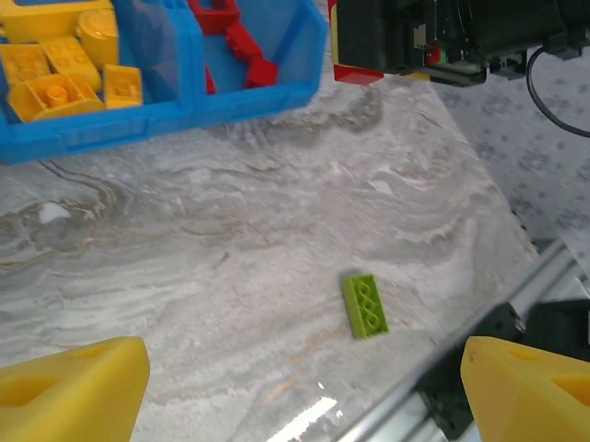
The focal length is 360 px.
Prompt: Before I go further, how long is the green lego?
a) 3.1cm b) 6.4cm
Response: b

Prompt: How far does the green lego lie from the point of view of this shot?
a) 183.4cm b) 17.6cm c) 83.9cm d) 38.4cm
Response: d

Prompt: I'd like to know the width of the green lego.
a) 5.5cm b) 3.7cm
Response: b

